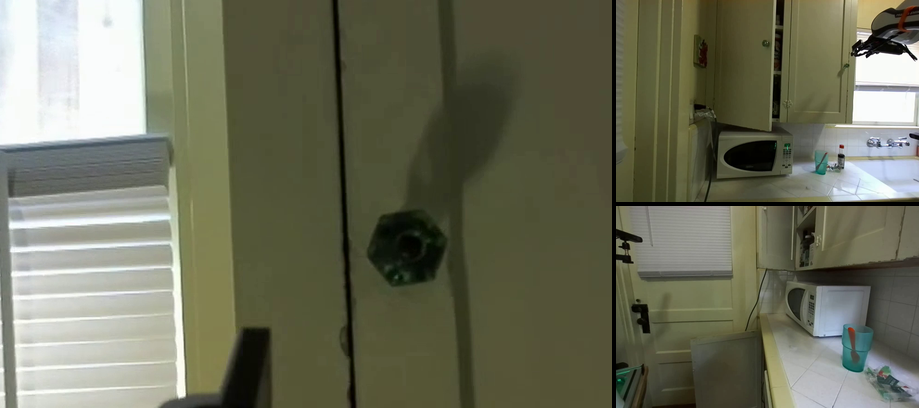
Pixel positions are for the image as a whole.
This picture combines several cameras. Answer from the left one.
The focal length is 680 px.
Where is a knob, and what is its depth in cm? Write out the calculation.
Position in the image: (407, 248)
Endpoints: (366, 252), (446, 244)
Apparent span = √((446 - 366)² + (252 - 244)²) = 80 px
Physical span ≈ 3.0 cm
Distance = focal length × physical span / apparent span = 680 × 3.0 / 80 = 25.5 cm
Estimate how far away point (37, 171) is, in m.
0.59
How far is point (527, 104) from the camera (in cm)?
29.5
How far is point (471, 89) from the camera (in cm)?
29.2
